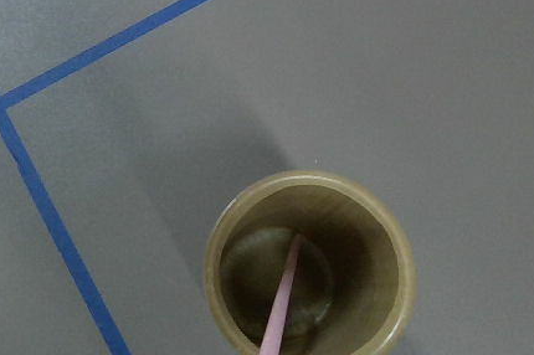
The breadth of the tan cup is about 0.080 m.
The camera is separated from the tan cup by 0.261 m.
